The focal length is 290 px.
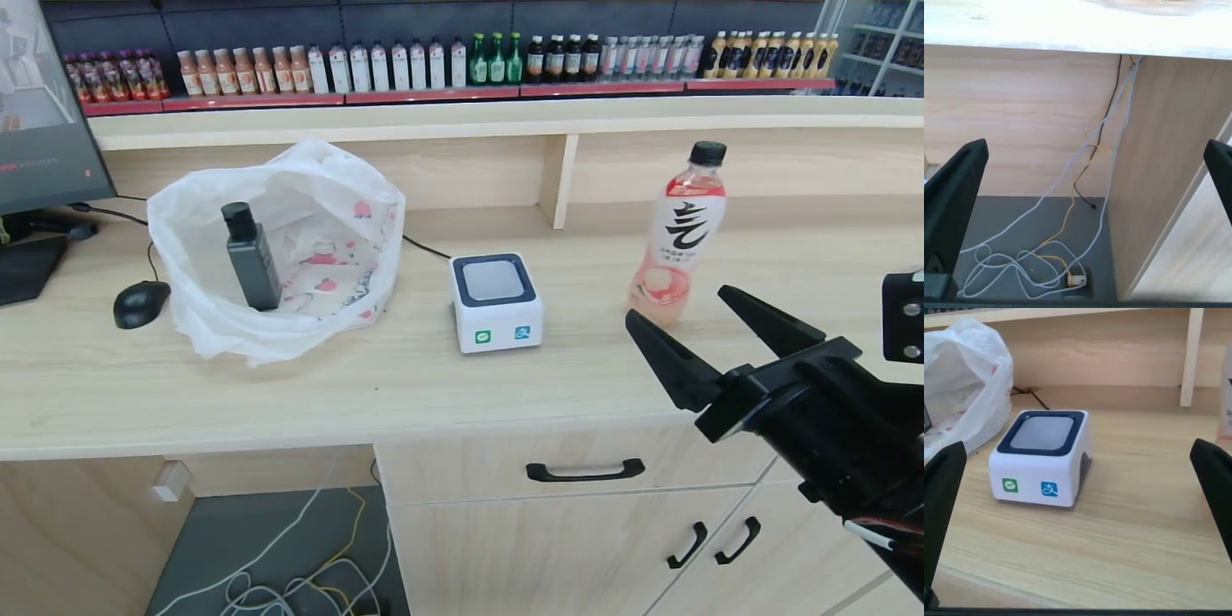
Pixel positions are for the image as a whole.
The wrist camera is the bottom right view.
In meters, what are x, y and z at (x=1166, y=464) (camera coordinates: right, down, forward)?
(0.117, 0.004, 0.395)

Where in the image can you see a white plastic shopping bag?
(967, 367)

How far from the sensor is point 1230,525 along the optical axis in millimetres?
99

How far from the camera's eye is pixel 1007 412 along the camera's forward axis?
19.95 inches

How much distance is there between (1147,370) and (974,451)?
1.293 feet

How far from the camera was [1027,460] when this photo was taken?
312 millimetres

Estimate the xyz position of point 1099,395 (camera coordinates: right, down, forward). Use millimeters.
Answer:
(45, -142, 627)

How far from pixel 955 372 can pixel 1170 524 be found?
53.5cm

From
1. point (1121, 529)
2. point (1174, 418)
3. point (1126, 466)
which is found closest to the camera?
point (1121, 529)

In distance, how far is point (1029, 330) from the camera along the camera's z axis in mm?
653

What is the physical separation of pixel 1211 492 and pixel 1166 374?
1.824 feet

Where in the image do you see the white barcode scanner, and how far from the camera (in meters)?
(1038,468), 0.308 meters

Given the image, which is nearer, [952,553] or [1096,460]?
[952,553]

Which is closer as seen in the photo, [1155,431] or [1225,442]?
[1225,442]

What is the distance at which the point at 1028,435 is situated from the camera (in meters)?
0.356

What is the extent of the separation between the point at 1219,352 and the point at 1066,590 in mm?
497

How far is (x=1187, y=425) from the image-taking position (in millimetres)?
478

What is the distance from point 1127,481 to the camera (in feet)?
1.231

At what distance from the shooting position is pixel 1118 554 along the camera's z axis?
0.933 ft
